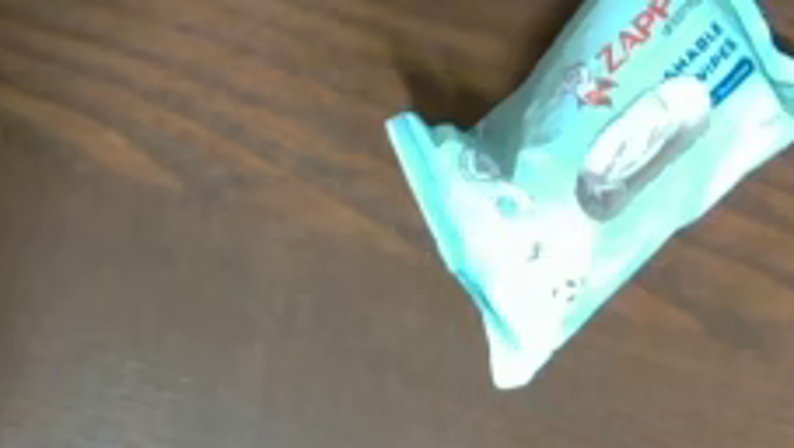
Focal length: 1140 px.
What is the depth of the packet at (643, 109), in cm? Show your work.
Real size: about 10.4 cm
Opposite edges: (444, 261), (764, 17)
Apparent size = sqrt((764 - 444)^2 + (261 - 17)^2) = 402 px
Depth = focal length * real size / apparent size = 1140 * 10.4 / 402 = 29.5 cm
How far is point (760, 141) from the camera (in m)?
0.308
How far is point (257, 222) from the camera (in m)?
0.345
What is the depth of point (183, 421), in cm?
34.9
